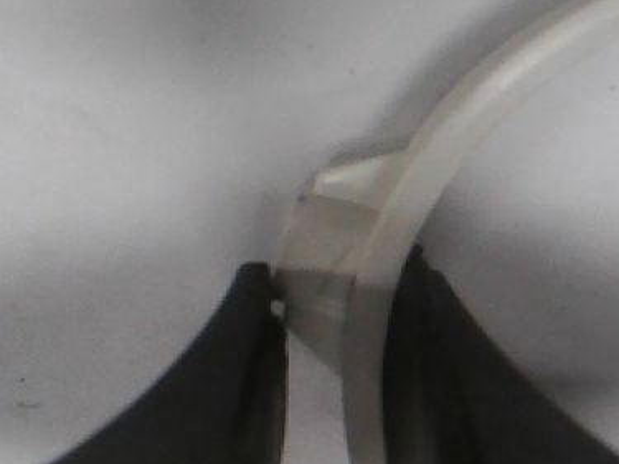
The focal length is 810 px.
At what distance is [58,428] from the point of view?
0.136m

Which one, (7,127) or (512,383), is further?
(7,127)

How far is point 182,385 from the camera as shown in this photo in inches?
3.54

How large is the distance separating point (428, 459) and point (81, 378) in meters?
0.060

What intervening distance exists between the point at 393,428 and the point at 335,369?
12mm

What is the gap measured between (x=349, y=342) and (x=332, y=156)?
0.094ft

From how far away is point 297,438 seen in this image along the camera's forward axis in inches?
5.55

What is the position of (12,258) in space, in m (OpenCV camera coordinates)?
(-0.044, 0.004, 0.125)

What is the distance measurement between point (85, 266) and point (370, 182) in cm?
4.5

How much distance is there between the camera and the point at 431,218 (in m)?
0.129

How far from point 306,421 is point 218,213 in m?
0.040

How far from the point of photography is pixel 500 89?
0.381 ft

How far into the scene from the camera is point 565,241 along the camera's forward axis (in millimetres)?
133

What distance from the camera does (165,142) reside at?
121 mm

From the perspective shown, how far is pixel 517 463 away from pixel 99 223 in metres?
0.074

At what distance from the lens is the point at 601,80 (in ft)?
0.407

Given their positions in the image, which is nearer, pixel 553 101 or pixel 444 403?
pixel 444 403

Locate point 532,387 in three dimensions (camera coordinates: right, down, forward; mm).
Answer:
(25, 17, 91)

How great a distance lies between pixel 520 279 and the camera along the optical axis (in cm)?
13.5

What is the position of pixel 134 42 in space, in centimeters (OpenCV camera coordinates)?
(-2.5, -2.7, 11.5)

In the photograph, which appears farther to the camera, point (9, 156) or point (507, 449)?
point (9, 156)
